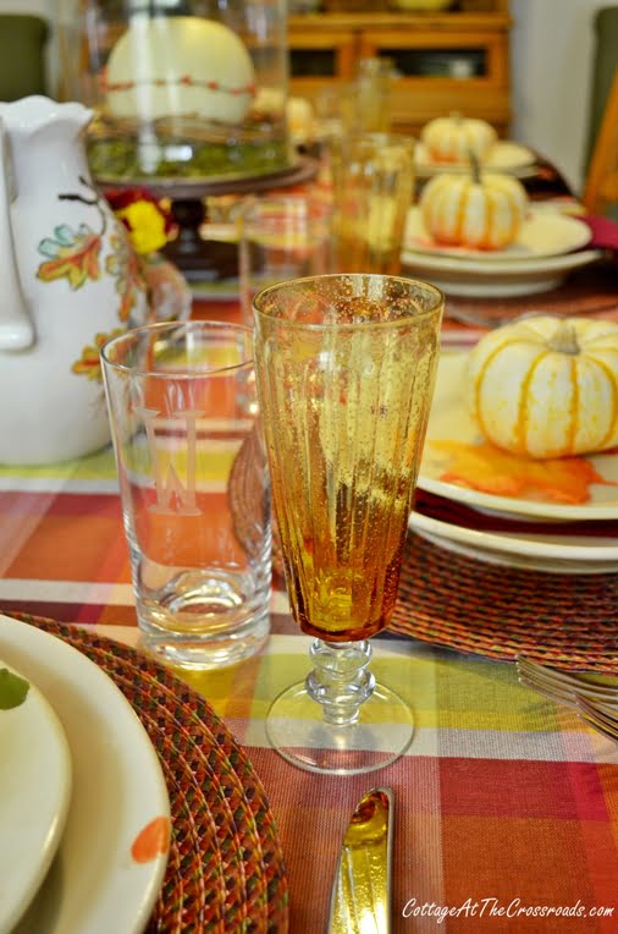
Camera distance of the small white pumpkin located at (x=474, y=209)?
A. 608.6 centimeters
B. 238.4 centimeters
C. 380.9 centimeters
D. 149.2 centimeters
D
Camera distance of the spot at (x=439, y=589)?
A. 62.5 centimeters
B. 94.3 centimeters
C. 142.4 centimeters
B
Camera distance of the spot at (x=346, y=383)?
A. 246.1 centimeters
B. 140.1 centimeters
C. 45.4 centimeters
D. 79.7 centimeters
D
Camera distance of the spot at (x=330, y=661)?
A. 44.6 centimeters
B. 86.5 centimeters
B
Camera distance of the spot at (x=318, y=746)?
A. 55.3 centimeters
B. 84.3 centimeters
B
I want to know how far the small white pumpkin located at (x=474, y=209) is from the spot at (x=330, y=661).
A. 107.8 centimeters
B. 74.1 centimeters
B
